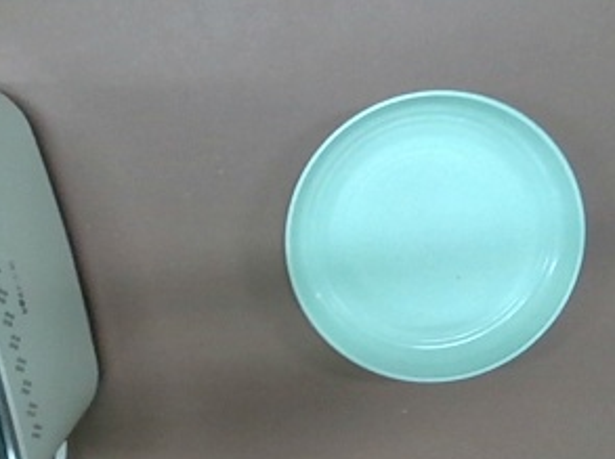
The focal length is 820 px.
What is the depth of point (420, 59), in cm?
54.2
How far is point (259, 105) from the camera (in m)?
0.554
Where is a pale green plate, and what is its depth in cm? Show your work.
Location: (437, 210)
Edges: (286, 235), (584, 235)
Span in the image = 584 − 286 = 298 px
Actual span ≈ 20.0 cm
Depth = focal length × actual span ÷ span in the image = 820 × 20.0 ÷ 298 = 55.0 cm
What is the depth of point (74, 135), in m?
0.563
